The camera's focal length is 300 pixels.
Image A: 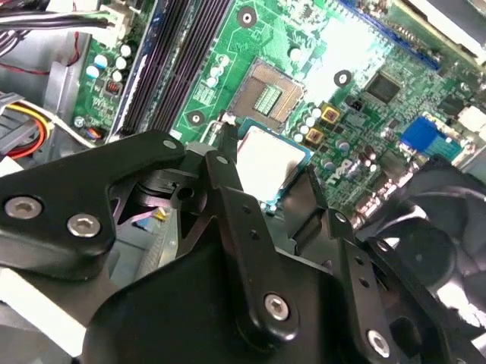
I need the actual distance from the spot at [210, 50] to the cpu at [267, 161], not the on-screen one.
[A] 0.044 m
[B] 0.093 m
[B]
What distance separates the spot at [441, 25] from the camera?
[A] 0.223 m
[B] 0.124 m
[B]
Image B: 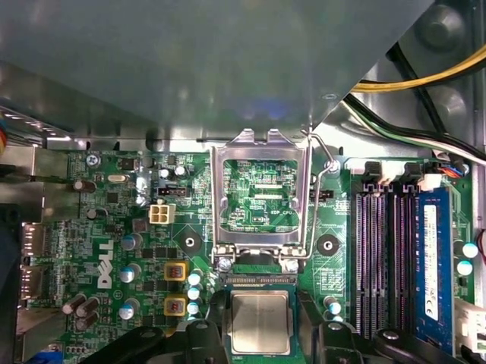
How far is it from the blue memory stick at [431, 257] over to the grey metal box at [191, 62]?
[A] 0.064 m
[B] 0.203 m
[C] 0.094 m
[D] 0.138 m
[D]
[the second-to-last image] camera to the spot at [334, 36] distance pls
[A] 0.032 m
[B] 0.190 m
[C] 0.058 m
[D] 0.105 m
[B]
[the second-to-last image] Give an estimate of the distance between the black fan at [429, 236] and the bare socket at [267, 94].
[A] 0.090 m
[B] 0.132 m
[B]
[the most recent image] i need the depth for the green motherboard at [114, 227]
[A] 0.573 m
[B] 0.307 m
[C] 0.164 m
[C]
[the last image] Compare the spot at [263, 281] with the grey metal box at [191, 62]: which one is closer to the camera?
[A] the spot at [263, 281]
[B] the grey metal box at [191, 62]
[B]
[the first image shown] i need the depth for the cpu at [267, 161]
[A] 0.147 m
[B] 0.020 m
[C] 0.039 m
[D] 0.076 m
[A]
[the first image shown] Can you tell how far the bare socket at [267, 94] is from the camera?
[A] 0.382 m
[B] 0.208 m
[B]
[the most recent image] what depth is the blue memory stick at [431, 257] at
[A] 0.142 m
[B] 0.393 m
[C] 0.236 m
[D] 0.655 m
[A]
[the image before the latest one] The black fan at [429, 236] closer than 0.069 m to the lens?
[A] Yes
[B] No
[B]
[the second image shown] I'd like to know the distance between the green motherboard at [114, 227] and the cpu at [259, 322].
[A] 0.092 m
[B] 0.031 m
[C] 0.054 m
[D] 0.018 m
[A]
